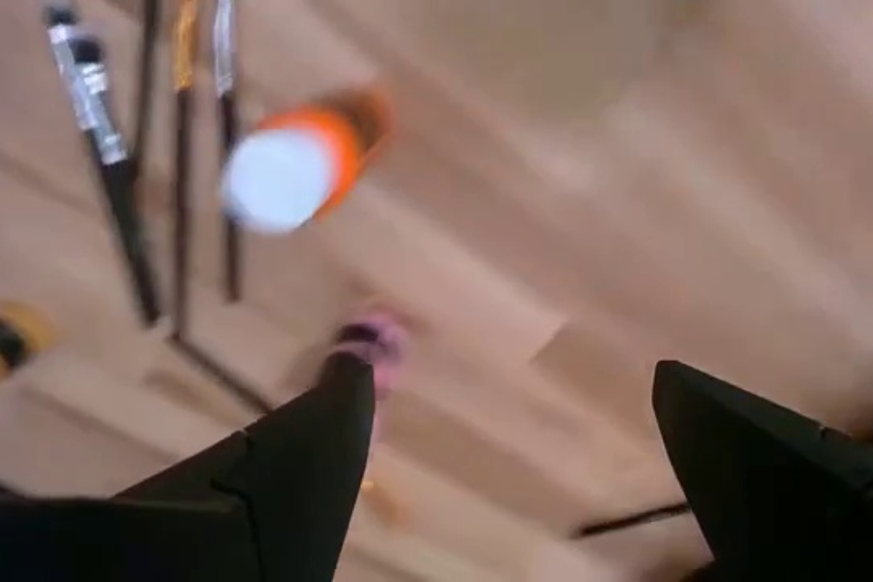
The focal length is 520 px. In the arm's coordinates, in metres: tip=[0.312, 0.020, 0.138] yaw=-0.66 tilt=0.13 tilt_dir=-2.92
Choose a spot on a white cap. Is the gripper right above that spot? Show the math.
White cap: at (278, 183)
Going straight down, the gripper lands at: (524, 187)
Offset right in the image ≈ -0.068 m
Offset up in the image ≈ 0.028 m
Image right, in the arm's axes = (cos(yaw), sin(yaw)) = (cos(-0.66), sin(-0.66)) = (0.790, -0.613)
Image up, in the arm's axes = (-sin(yaw), cos(yaw)) = (0.613, 0.790)
Move = offset right × image right + offset up × image up = -0.068 × (0.790, -0.613) + 0.028 × (0.613, 0.790) = (-0.037, 0.064) m
New position = tip + move = (0.312, 0.020) + (-0.037, 0.064) = (0.275, 0.084) m
Distance to move = √((-0.037)² + 0.064²) = 0.074 m
Lined up (within 0.02 m)? 0.074 ≥ 0.02, so no
